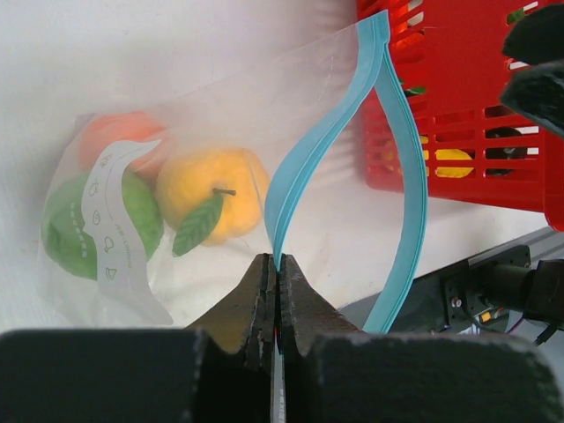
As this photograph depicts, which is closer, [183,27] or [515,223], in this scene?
[183,27]

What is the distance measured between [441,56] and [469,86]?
1.63 inches

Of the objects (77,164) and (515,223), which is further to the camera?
(515,223)

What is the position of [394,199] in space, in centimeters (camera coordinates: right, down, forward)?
(13.9, -1.4, 47.6)

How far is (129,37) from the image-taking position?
13.20 inches

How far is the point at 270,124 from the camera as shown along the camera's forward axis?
0.397 metres

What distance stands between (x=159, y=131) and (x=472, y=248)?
0.462 meters

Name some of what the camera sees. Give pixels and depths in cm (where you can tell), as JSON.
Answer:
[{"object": "green fruit", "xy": [64, 229], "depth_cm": 25.5}, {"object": "orange-red fruit", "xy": [111, 136]}, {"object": "leafy yellow fruit", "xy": [207, 195]}]

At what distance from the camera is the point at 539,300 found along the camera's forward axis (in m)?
0.467

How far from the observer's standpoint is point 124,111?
1.096ft

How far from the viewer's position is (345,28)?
436 millimetres

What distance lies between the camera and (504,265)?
546 mm

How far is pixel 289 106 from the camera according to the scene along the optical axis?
1.334ft

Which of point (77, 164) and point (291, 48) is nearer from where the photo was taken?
point (77, 164)

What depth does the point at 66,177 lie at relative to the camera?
28.7 centimetres

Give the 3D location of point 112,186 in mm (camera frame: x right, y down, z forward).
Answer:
(-114, -16, 252)

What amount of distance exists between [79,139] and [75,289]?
12.4cm

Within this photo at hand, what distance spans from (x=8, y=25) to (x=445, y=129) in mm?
363
